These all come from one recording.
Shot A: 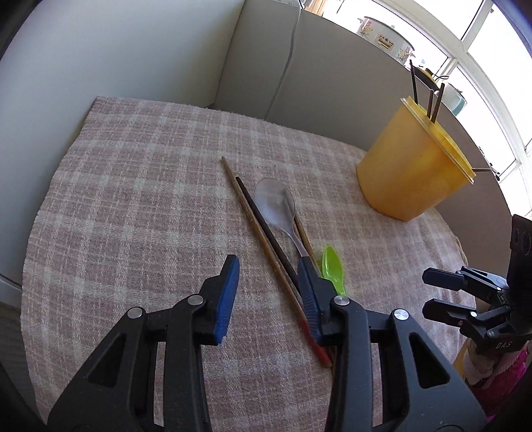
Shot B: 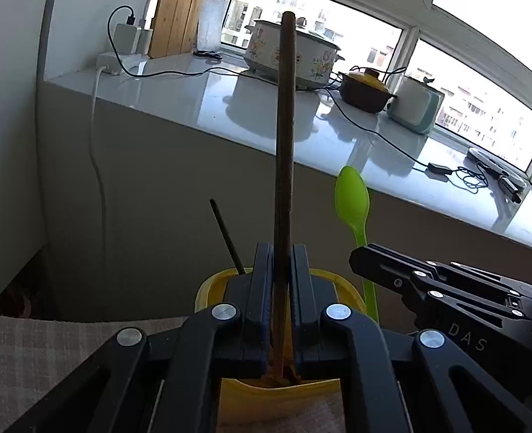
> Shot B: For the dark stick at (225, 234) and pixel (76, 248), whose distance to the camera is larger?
Pixel (76, 248).
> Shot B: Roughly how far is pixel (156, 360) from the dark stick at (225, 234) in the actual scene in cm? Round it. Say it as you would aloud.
Seventeen centimetres.
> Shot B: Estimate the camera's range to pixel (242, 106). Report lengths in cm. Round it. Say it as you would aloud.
Forty-seven centimetres.
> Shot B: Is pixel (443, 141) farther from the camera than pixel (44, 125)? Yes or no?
Yes.
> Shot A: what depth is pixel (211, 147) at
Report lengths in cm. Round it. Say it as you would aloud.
Twenty-one centimetres.
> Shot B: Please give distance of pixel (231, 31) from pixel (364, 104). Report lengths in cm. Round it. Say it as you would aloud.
Fifty-five centimetres.
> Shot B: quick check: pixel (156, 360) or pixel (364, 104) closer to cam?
Pixel (156, 360).
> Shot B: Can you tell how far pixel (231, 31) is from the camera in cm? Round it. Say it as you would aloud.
Ninety-four centimetres.
